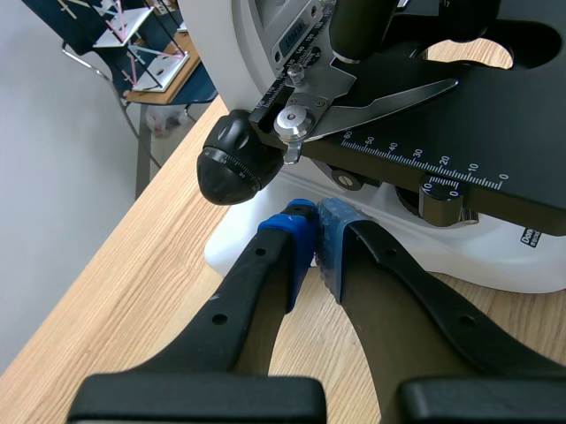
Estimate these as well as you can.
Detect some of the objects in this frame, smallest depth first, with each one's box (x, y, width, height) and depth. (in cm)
white microscope: [179, 0, 387, 292]; 12.2 cm
blue chair: [22, 0, 196, 168]; 103.9 cm
wooden board: [126, 32, 75, 72]; 119.0 cm
clear plastic bag: [145, 105, 48, 34]; 181.4 cm

